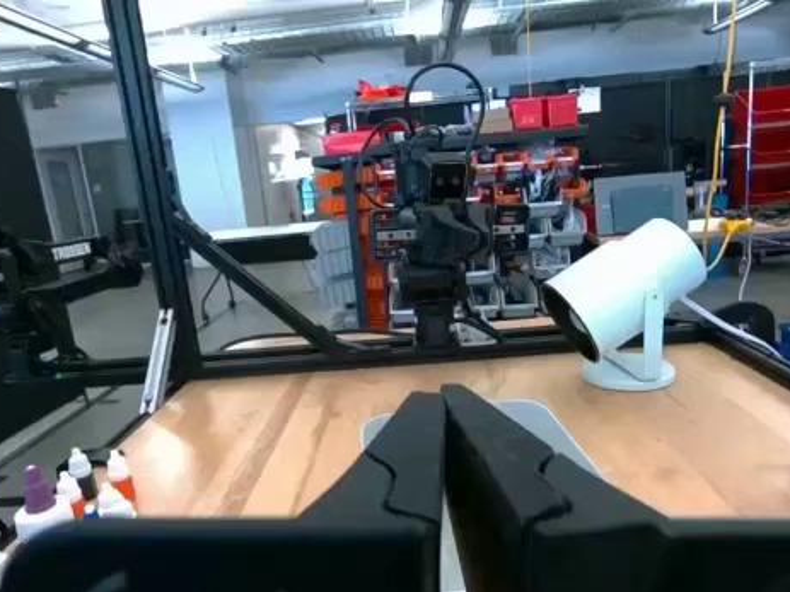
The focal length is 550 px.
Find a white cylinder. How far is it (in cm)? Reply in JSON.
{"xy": [594, 292], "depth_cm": 59.2}
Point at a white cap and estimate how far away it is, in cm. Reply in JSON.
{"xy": [79, 461], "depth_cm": 49.8}
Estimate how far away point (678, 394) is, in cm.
59.7
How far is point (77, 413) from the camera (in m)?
2.950
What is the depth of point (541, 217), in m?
2.253
